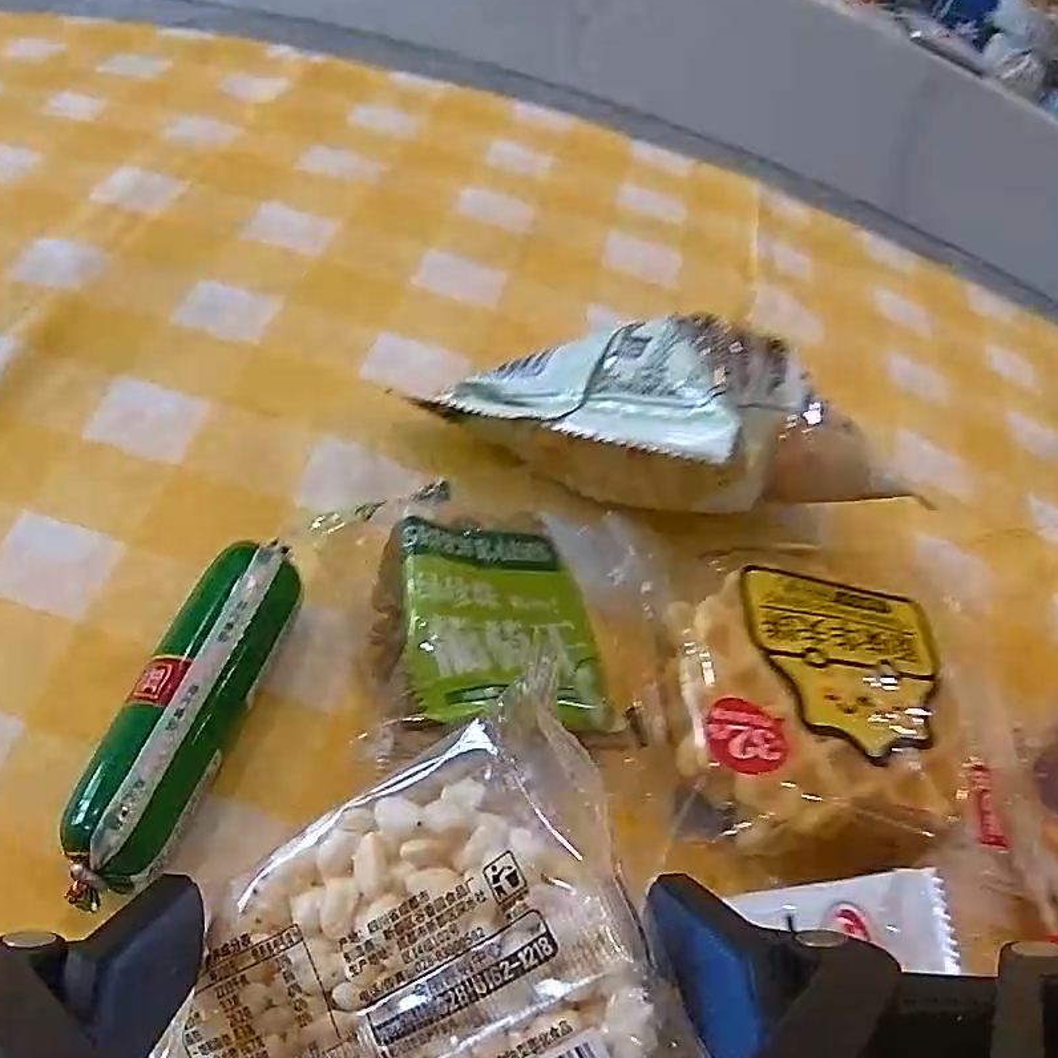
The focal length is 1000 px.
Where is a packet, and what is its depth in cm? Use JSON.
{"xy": [698, 416], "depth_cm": 19.8}
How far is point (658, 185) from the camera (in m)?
0.390
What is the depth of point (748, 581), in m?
0.223
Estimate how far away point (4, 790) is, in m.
0.187
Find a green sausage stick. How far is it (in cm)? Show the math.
Pixel: (181, 715)
Opposite edges: (129, 697), (225, 751)
Apparent size = sqrt((225 - 129)**2 + (751 - 697)**2) = 110 px
True size ~ 2.1 cm
Depth = focal length * true size / apparent size = 1000 * 2.1 / 110 = 19.1 cm
